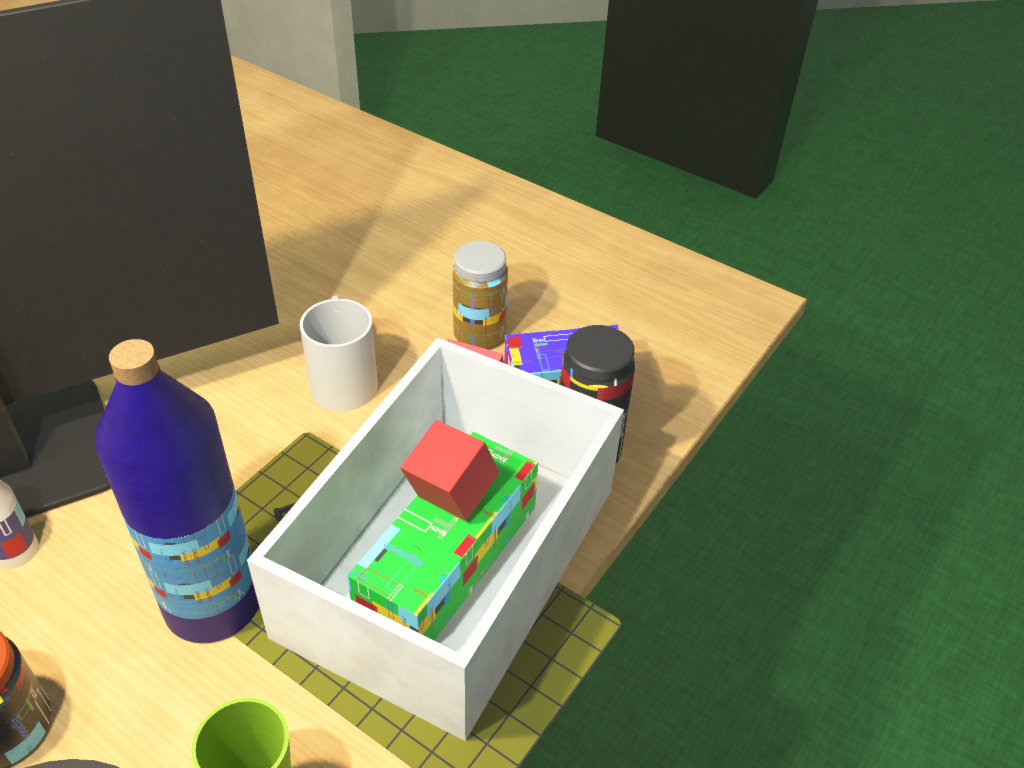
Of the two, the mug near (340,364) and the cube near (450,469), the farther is the mug.
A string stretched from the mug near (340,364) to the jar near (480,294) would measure 6.7 inches.
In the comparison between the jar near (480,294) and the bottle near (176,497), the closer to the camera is the bottle.
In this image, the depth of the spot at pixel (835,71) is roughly 125.3 inches.
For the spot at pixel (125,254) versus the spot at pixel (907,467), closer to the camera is the spot at pixel (125,254).
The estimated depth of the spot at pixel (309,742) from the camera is 33.3 inches.
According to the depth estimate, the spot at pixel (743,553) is 74.9 inches from the camera.
